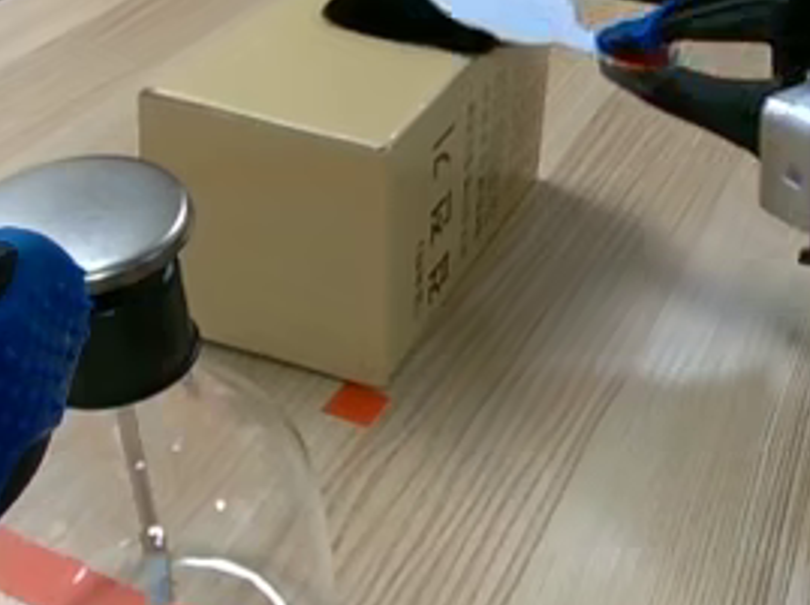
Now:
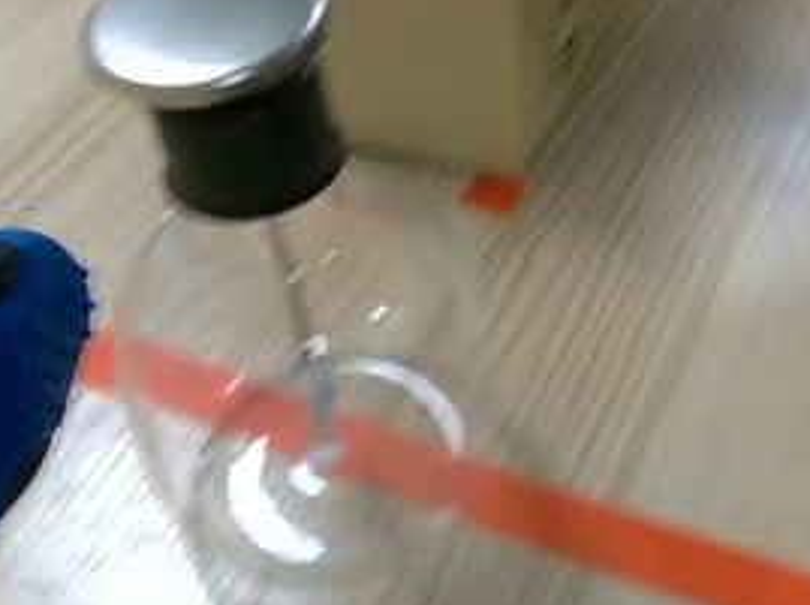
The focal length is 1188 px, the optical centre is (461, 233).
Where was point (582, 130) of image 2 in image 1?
[446, 349]
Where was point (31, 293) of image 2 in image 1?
on the gripper
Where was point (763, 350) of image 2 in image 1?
[596, 568]
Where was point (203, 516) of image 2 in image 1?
out of view
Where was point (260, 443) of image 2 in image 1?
out of view
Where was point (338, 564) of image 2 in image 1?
out of view
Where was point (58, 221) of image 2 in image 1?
out of view
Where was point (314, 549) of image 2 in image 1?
out of view
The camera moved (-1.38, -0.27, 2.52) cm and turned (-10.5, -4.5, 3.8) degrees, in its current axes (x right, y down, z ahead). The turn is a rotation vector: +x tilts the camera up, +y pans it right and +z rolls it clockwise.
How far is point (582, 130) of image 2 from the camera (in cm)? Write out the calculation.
Match in image 1: (446, 349)
Lens distortion: small
Without the rotation = (446, 349) rotated by (10.5, 4.5, -3.8) degrees = (540, 128)
Parallax in x = 540 - 582 = -42 px
Pixels from centre = 540 - 461 = 79 px
Depth = (focal length × move right - pixels from centre × move ahead) / parallax = (1188 × (-1.38) - 79 × 2.52) / (-42) = (-1639.44 - 199.08) / (-42) = -1838.52 / (-42) = 43.8 cm
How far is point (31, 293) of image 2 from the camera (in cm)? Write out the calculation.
Match in image 1: it moves with the camera, so can't triangulate
Depth by eye ≈ 10.4 cm
